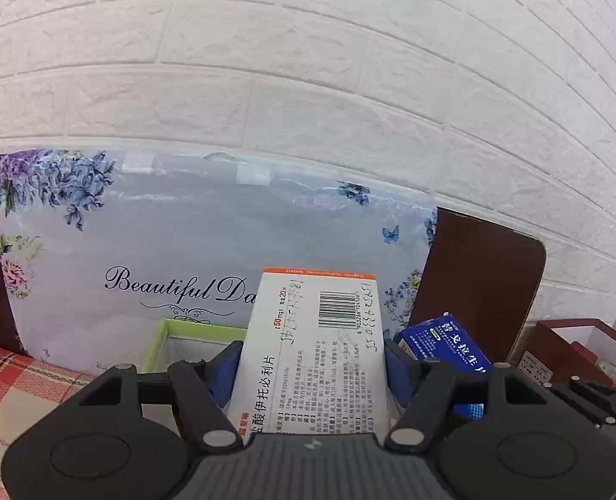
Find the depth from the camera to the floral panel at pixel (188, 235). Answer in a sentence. The scene depth at the floral panel at pixel (188, 235) is 0.270m.
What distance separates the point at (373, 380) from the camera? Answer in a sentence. The point at (373, 380) sits 0.120m from the camera.
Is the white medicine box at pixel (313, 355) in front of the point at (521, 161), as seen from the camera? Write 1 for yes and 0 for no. 1
